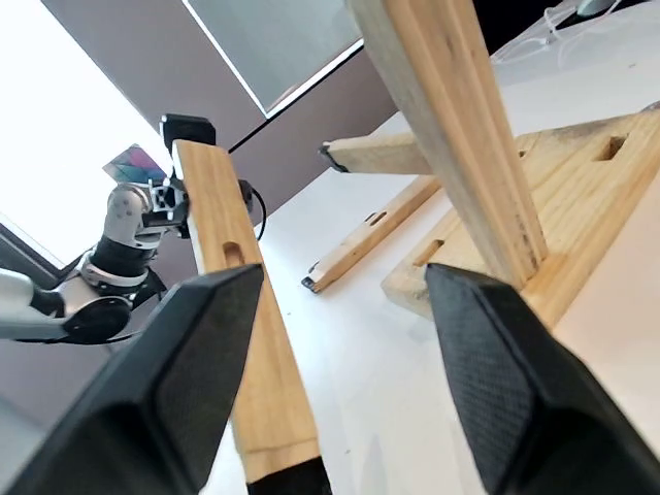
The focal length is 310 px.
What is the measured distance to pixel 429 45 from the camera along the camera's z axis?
0.394ft

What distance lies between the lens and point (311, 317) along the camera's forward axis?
1.161 ft

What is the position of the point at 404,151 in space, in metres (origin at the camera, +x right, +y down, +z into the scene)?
(0.041, -0.064, 0.180)

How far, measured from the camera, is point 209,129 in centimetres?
35.4

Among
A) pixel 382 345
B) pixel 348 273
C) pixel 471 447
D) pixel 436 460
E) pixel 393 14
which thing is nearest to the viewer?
pixel 471 447

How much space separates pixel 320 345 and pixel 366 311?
0.057m

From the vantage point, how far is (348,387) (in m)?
0.247

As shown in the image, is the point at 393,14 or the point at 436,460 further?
the point at 436,460

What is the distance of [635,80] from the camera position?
0.336 meters

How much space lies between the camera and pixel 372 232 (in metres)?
0.390

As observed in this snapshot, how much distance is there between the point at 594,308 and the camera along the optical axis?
0.603 feet

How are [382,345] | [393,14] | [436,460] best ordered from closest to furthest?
1. [393,14]
2. [436,460]
3. [382,345]

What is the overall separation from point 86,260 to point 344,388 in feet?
1.227

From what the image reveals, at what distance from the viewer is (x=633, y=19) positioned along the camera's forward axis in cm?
46.8

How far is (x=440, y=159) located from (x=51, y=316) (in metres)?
0.456

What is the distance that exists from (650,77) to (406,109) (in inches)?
15.05

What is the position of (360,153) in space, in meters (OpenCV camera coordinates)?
(0.018, -0.075, 0.215)

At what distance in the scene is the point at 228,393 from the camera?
7.8 centimetres

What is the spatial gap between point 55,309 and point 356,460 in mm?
391

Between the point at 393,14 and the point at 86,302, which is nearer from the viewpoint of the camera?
the point at 393,14

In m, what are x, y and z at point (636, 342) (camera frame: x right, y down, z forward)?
(0.155, 0.041, 0.158)

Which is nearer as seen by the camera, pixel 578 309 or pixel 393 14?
pixel 393 14

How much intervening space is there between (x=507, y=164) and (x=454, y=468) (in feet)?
0.516
